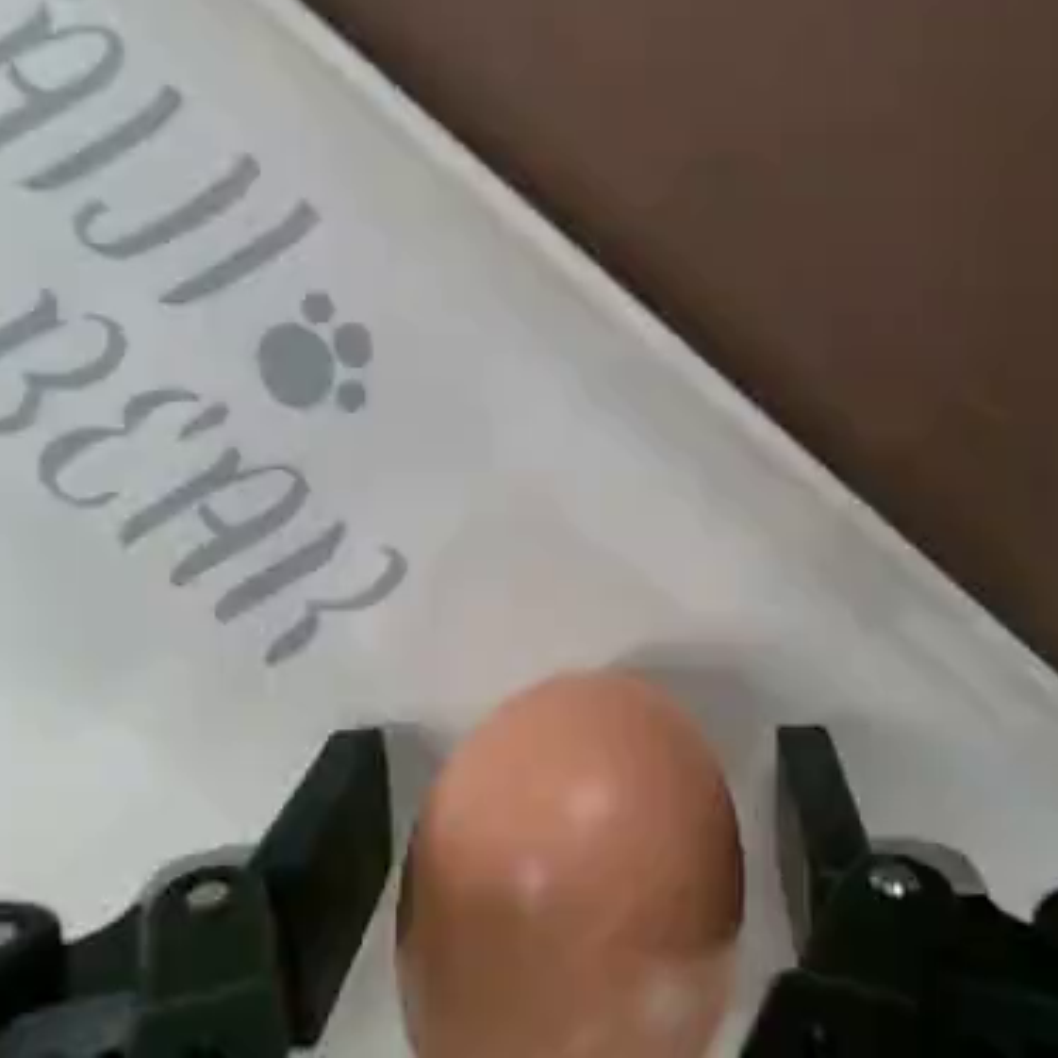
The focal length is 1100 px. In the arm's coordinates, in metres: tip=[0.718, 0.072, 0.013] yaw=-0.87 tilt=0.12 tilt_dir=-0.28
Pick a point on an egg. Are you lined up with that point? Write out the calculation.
Egg: at (572, 844)
Spot straight below the gripper: (588, 767)
Gap right in the image ≈ -0.004 m
Gap up in the image ≈ 0.003 m
Image right, in the arm's axes = (cos(yaw), sin(yaw)) = (cos(-0.87), sin(-0.87)) = (0.645, -0.764)
Image up, in the arm's axes = (-sin(yaw), cos(yaw)) = (0.764, 0.645)
Move = gap right × image right + gap up × image up = -0.004 × (0.645, -0.764) + 0.003 × (0.764, 0.645) = (0.000, 0.005) m
Target = tip + move = (0.718, 0.072) + (0.000, 0.005) = (0.718, 0.077) m
Distance to move = √(0.000² + 0.005²) = 0.005 m
Lined up (within 0.02 m)? 0.005 < 0.02, so yes
